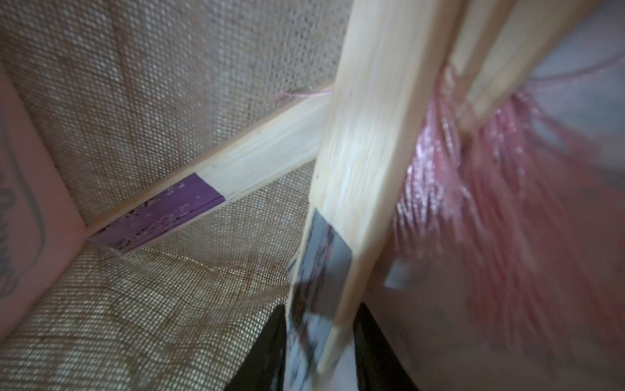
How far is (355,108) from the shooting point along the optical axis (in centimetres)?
6.1

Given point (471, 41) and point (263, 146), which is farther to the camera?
point (263, 146)

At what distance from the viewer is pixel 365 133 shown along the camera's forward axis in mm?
60

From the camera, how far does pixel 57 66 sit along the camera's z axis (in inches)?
2.95

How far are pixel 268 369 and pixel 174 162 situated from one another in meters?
0.083

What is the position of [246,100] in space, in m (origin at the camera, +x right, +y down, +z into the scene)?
(-0.024, -0.030, 0.078)

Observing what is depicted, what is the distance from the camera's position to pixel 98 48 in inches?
2.83

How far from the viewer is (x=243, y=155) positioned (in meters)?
0.087

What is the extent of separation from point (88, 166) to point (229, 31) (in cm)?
8.8

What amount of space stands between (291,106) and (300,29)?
2.1 centimetres

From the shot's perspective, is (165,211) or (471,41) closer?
(471,41)

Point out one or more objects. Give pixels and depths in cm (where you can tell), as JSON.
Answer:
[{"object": "folding fan", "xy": [355, 169], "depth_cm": 6.5}, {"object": "pink tassel", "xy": [473, 203]}]

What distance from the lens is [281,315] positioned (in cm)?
8.7

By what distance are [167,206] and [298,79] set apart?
86mm

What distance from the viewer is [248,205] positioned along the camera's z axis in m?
0.111

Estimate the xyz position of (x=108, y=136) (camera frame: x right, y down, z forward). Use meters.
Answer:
(-0.084, -0.021, 0.089)

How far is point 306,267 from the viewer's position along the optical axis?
0.284ft

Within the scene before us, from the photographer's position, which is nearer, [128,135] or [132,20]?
[132,20]
